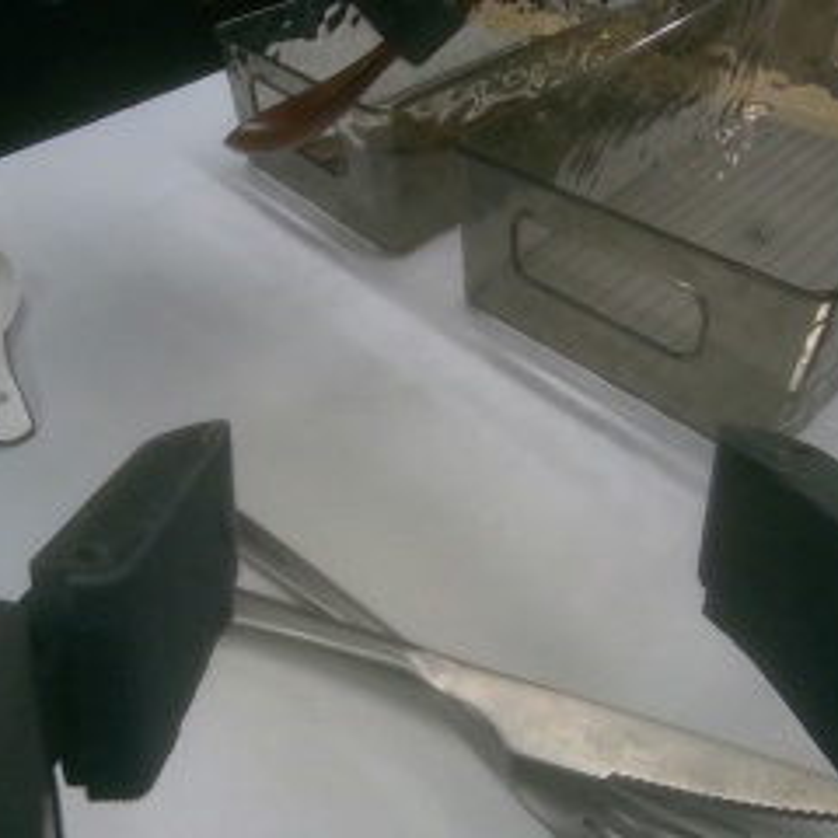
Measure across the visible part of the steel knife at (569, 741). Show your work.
True span ~ 1.8 cm
Edge pixels: (562, 766), (583, 699)
Apparent span = sqrt((583 - 562)**2 + (766 - 699)**2) = 70 px
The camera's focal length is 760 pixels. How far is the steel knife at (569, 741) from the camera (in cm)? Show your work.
Depth = focal length * true span / apparent span = 760 * 1.8 / 70 = 19.5 cm
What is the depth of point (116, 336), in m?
0.355
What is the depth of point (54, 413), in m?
0.323
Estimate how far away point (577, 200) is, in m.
0.260
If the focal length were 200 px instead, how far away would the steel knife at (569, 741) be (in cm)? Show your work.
Depth = focal length * true span / apparent span = 200 * 1.8 / 70 = 5.1 cm
